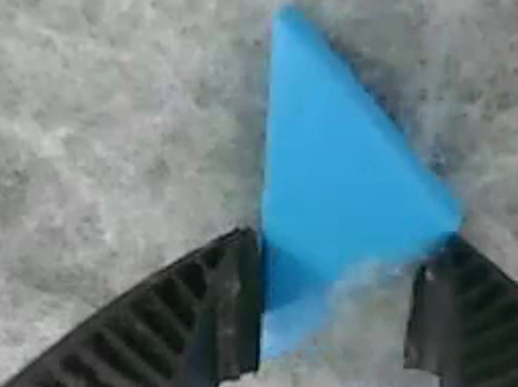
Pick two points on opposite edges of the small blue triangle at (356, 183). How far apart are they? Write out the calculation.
Real size ≈ 2.3 cm
Edge pixels: (263, 183), (445, 183)
Size in the image = 445 - 263 = 182 px
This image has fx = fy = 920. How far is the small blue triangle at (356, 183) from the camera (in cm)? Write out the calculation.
Depth = focal length × real size / size in the image = 920 × 2.3 / 182 = 11.6 cm
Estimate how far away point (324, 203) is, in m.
0.112
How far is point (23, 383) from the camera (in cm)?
9.5
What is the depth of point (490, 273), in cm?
11.7
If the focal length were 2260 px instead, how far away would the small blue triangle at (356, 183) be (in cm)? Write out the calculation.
Depth = focal length × real size / size in the image = 2260 × 2.3 / 182 = 28.6 cm
